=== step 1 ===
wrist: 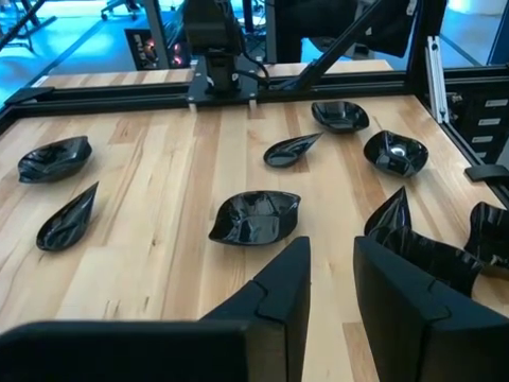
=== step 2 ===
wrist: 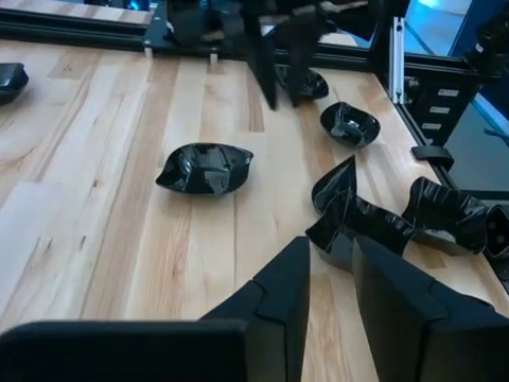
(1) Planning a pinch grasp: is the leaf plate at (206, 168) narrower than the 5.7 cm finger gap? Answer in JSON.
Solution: {"value": false}
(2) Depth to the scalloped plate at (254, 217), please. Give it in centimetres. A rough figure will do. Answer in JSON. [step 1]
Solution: {"value_cm": 37}
